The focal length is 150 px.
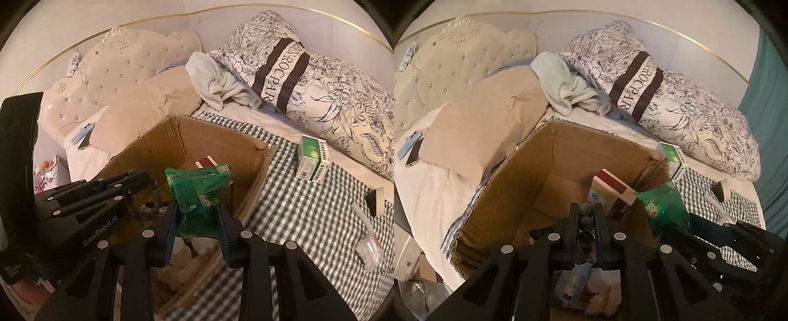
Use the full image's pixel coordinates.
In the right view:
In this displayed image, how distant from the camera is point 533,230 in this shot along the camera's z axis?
232 millimetres

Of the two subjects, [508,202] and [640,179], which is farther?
[640,179]

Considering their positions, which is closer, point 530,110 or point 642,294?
point 642,294

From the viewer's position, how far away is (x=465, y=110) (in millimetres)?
298

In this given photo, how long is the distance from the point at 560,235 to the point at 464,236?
0.115 meters

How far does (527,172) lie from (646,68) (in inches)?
19.77

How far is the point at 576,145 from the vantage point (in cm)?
27.5

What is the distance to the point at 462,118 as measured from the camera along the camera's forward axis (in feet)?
0.931

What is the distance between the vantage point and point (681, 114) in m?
0.417

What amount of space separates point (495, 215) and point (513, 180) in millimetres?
55

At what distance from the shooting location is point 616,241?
7.3 centimetres

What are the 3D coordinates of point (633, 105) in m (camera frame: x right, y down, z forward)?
(0.157, -0.206, 0.450)

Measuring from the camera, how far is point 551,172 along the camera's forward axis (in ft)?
1.123

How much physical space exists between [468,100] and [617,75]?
485mm

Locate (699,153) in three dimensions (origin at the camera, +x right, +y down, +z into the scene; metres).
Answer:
(0.435, -0.060, 0.457)

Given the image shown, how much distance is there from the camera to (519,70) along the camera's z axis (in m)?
0.488

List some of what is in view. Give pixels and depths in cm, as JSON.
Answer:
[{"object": "green medicine box", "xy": [673, 156], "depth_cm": 36.7}, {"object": "open cardboard box", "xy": [566, 148], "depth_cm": 28.7}]

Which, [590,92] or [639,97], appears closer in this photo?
[639,97]
